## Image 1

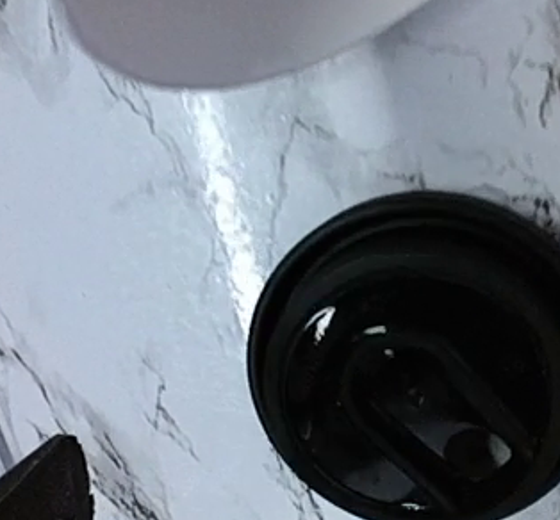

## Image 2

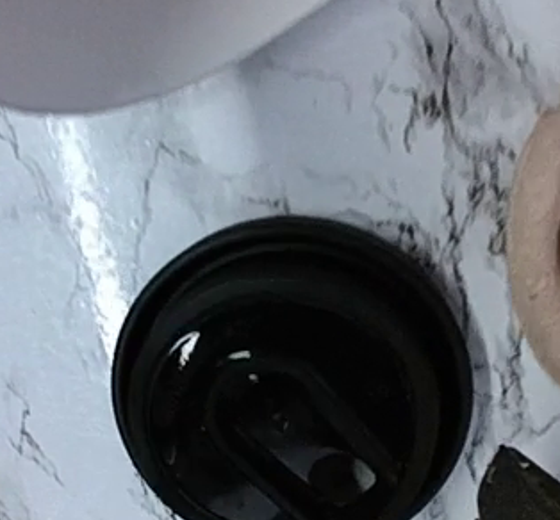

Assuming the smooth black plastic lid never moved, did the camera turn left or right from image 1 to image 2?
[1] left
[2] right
2
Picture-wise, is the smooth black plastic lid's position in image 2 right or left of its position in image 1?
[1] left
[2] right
1
